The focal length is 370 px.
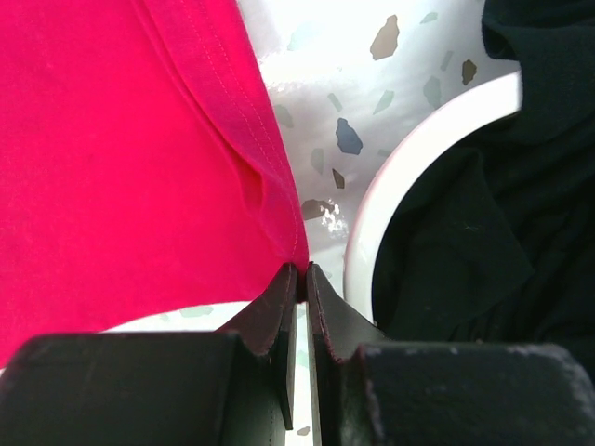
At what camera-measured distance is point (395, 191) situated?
4.76 inches

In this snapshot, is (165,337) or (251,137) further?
(251,137)

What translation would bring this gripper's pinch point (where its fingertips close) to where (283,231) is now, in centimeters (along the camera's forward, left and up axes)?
(3.0, 0.9, 1.6)

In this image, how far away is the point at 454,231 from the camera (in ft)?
0.49

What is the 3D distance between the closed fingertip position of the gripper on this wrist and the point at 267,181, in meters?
0.05

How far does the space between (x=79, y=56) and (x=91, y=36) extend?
0.037 feet

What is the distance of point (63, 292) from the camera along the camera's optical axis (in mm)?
211

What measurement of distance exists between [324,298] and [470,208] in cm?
7.6

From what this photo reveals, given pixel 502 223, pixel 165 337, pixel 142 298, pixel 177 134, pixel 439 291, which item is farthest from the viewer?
pixel 142 298

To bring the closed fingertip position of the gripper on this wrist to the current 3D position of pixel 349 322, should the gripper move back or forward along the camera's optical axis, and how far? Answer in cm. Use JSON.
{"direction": "back", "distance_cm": 6.4}

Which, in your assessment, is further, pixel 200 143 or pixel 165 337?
pixel 200 143

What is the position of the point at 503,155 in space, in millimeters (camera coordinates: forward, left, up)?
(144, -79, 29)

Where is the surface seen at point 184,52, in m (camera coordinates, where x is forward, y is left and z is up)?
(0.171, 0.057, 0.083)

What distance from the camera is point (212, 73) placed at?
0.17m

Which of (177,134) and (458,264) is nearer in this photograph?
(458,264)

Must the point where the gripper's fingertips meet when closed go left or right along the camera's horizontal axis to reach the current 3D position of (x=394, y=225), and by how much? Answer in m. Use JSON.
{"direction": "right", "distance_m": 0.042}

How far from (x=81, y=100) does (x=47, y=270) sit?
9.9 centimetres

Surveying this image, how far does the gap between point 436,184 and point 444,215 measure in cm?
1.3

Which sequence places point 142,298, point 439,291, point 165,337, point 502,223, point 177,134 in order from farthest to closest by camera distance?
point 142,298
point 177,134
point 439,291
point 502,223
point 165,337

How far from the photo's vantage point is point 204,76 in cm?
17.4

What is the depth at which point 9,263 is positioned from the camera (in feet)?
0.67

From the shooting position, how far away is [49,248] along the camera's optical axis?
0.667ft

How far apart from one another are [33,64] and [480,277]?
0.23m

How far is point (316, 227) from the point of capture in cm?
21.5

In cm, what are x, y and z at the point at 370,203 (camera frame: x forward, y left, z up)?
(12.2, -2.2, 0.8)

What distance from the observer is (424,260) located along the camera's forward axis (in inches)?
6.50

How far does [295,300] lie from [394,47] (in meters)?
0.15
